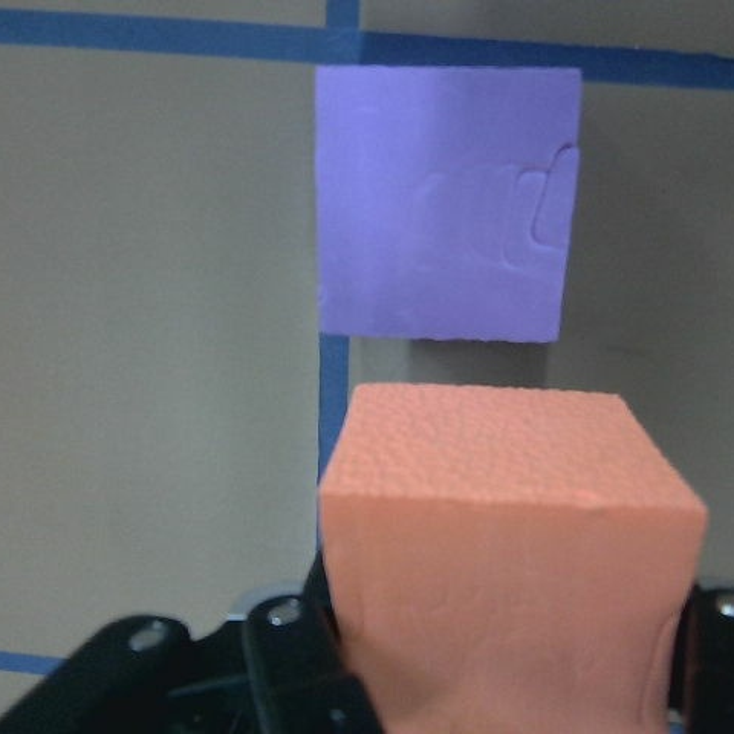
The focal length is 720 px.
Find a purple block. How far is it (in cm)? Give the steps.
Pixel: (448, 198)
Endpoints: (445, 339), (448, 68)
Apparent span = √((448 − 445)² + (339 − 68)²) = 271 px
True span ≈ 6.1 cm
Depth = focal length × true span / apparent span = 720 × 6.1 / 271 = 16.2 cm
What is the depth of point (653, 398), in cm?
24.3
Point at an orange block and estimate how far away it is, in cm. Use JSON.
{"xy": [509, 557], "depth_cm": 10.6}
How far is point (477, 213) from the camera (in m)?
0.164
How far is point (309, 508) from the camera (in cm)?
26.4
